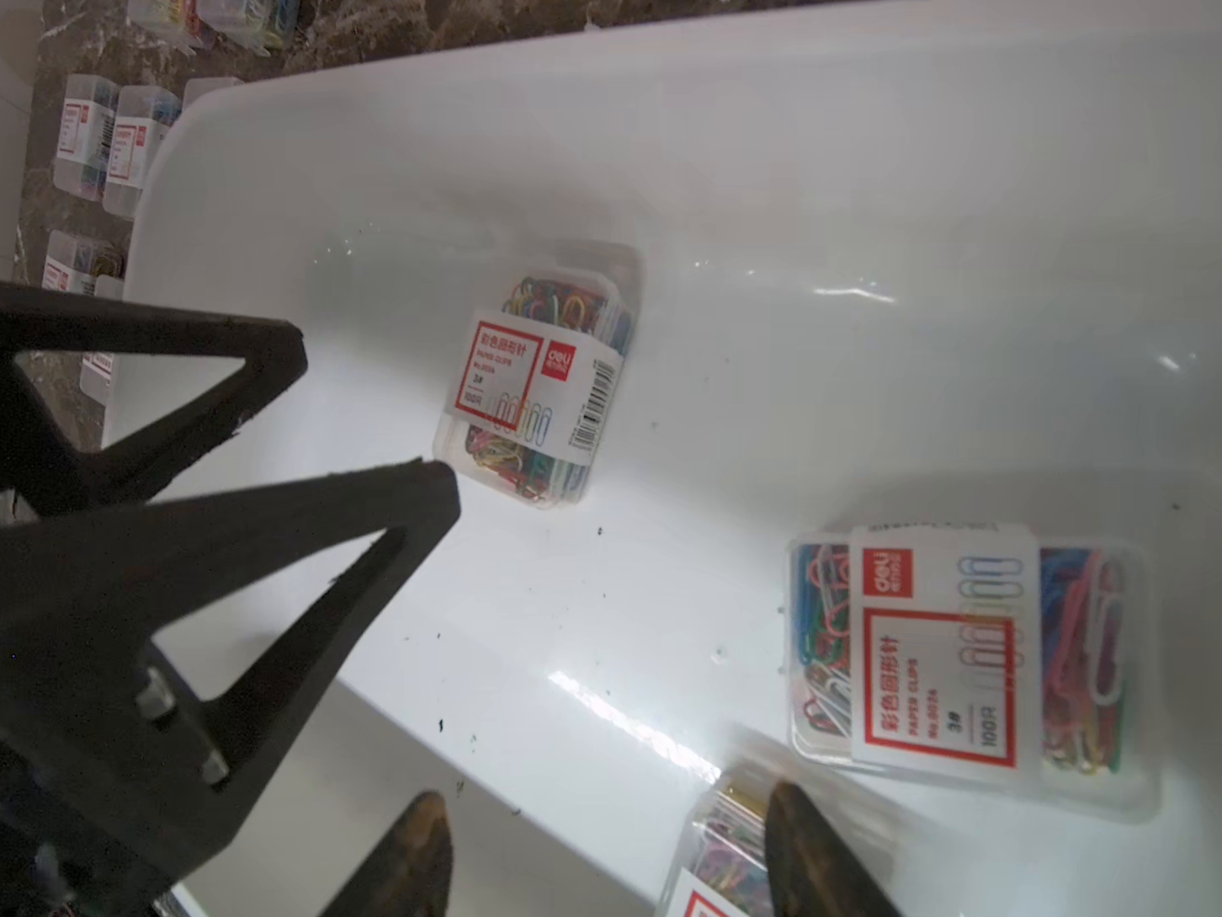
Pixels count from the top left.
- Longest visible extent of the label at (x=538, y=376)? Tell me briefly.
- Approximately 5.0 cm.
- Give me the range from the camera to the label at (x=538, y=376). Tell me briefly.
- 17.3 cm or so.
- For the log: distance between the label at (x=538, y=376) and the large shallow white plastic tray at (x=1032, y=282)? Answer in a sentence.
- I'd say 12.8 cm.
